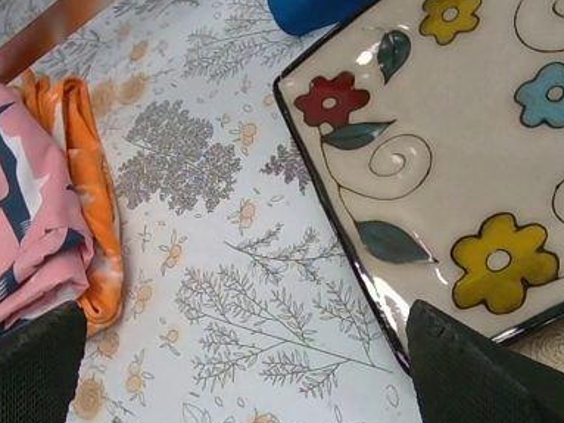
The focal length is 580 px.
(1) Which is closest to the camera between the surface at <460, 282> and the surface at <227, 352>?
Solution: the surface at <460, 282>
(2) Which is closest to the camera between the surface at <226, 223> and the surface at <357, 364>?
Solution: the surface at <357, 364>
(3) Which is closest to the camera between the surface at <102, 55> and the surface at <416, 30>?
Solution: the surface at <416, 30>
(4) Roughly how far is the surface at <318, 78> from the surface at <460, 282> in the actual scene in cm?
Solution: 16 centimeters
